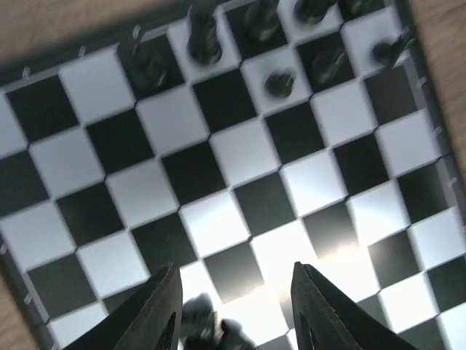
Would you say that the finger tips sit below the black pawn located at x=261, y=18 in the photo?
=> Yes.
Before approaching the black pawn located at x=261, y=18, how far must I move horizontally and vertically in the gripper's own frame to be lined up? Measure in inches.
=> The gripper should go 0.5 inches right and 3.3 inches up.
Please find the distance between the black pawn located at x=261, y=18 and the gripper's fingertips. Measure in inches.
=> About 5.1 inches straight-line.
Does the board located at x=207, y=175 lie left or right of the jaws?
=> My answer: left.
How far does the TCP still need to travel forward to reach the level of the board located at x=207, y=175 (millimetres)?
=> Approximately 78 millimetres.
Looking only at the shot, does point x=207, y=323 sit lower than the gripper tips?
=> Yes.
